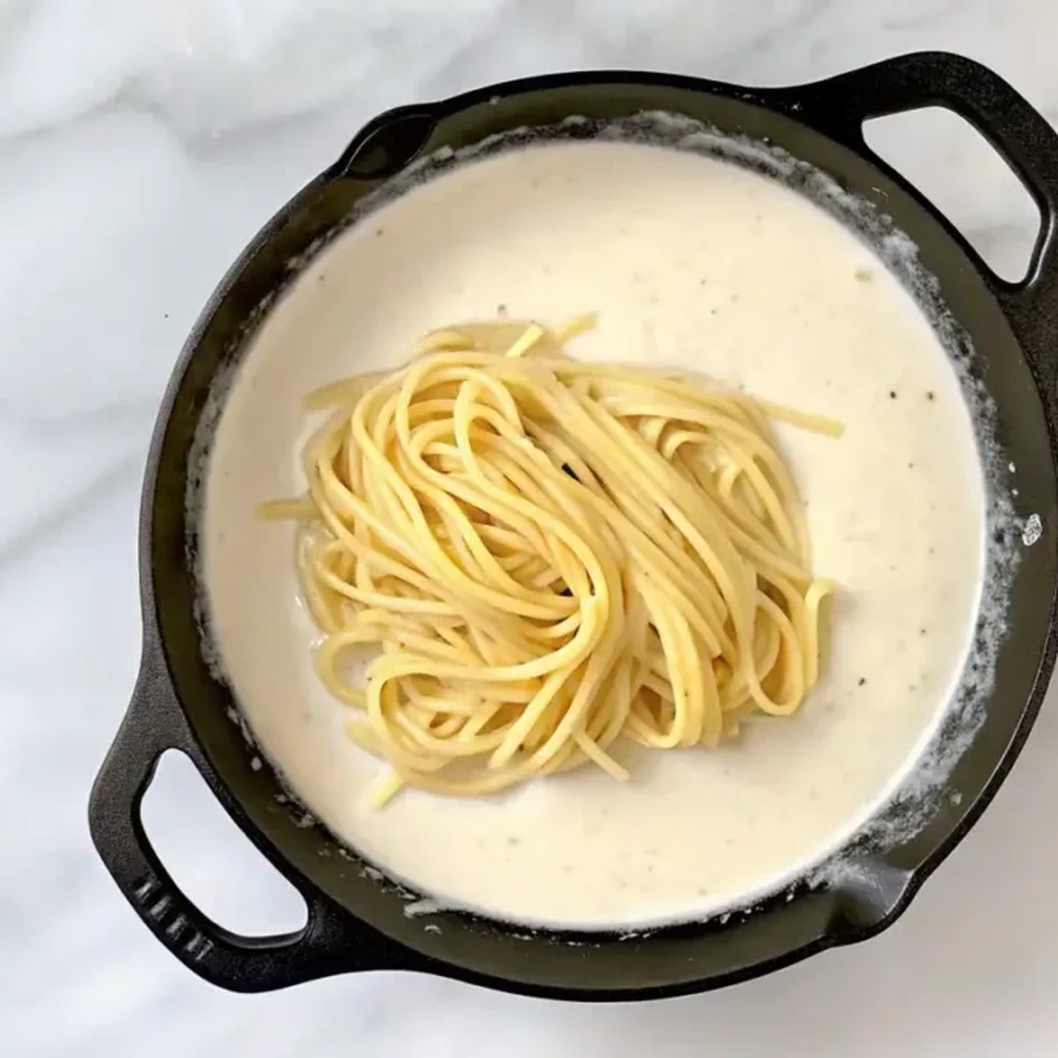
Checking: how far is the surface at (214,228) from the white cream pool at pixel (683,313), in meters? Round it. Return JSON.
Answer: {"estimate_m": 0.16}
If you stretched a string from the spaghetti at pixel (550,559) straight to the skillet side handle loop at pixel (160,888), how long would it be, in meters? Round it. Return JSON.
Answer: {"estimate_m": 0.16}
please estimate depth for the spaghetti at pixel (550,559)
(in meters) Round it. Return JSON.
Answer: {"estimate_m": 0.75}
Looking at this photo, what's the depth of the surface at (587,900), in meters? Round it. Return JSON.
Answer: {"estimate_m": 0.76}
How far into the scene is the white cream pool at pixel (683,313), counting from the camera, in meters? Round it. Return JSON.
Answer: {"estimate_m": 0.77}
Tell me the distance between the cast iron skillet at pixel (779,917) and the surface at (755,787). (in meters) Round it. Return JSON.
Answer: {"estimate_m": 0.04}
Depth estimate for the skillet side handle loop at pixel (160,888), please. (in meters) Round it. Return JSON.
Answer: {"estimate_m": 0.71}
